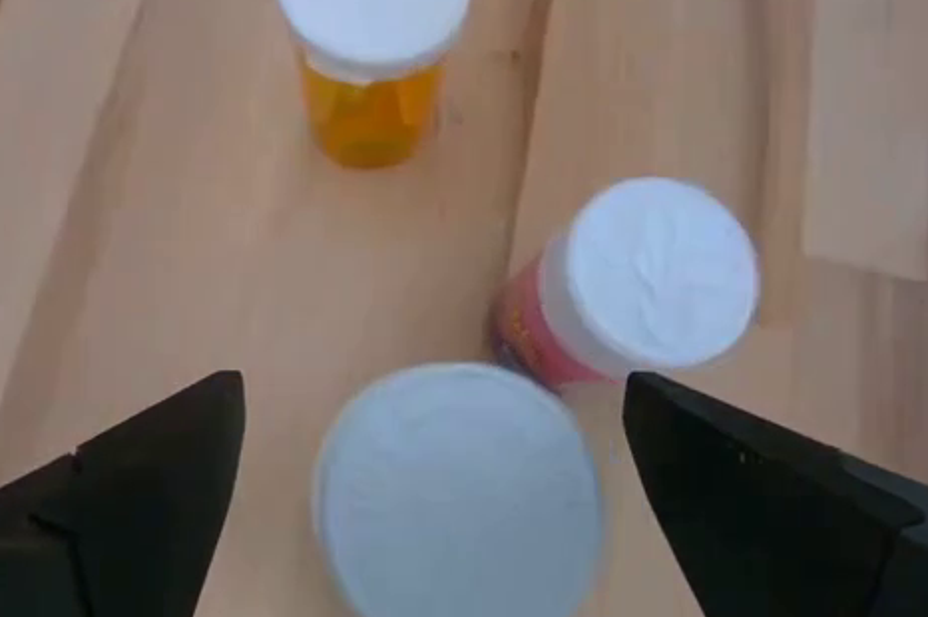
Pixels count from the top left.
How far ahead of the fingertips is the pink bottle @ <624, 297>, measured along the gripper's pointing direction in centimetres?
1.8 centimeters

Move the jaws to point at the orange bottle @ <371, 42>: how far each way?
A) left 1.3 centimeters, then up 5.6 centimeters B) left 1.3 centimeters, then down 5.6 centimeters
A

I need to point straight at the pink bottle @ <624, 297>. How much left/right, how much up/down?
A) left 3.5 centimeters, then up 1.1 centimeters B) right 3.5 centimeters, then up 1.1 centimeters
B

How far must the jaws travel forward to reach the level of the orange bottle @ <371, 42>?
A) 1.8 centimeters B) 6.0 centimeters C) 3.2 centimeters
B

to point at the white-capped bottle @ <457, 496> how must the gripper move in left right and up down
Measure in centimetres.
Right 0.0 centimeters, then down 0.6 centimeters

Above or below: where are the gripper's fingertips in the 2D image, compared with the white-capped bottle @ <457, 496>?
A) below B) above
B

